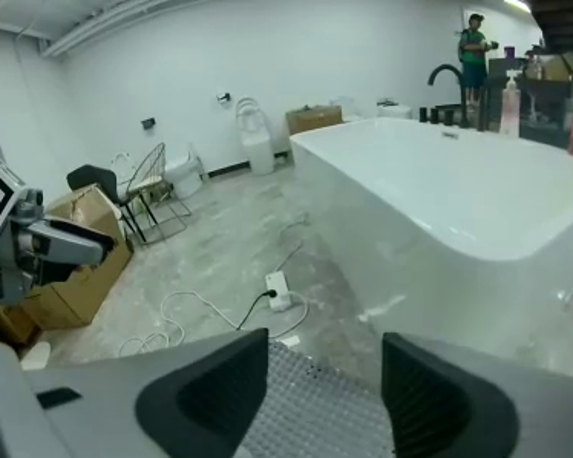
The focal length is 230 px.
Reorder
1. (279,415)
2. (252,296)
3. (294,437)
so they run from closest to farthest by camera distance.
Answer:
(294,437), (279,415), (252,296)

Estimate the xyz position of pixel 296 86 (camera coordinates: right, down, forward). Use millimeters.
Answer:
(88, -2064, 3040)

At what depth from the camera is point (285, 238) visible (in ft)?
4.872

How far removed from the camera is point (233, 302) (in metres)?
1.108

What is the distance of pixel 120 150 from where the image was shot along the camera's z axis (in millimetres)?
3057

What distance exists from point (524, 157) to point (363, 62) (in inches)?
135.96

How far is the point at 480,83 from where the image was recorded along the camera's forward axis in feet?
8.628

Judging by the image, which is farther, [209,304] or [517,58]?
[517,58]

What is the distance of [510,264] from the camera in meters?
0.209

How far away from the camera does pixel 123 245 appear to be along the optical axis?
5.656 feet

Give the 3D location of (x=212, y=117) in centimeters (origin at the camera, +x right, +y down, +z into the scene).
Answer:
(-108.9, -156.4, 308.6)

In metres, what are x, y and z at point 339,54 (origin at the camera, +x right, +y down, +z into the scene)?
(0.698, -2.613, 2.878)

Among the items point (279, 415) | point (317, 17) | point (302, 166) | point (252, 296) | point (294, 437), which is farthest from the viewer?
point (317, 17)

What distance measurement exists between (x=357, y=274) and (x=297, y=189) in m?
1.513

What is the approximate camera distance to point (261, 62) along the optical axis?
2.832m

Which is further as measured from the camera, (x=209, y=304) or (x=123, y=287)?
(x=123, y=287)

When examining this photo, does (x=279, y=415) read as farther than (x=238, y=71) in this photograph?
No

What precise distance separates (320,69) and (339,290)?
328.6cm

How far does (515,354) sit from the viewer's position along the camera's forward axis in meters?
0.473

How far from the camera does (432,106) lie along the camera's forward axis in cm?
339.3

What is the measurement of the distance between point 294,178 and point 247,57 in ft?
6.386

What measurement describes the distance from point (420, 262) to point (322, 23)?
3819mm

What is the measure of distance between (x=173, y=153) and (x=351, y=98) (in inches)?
106.96
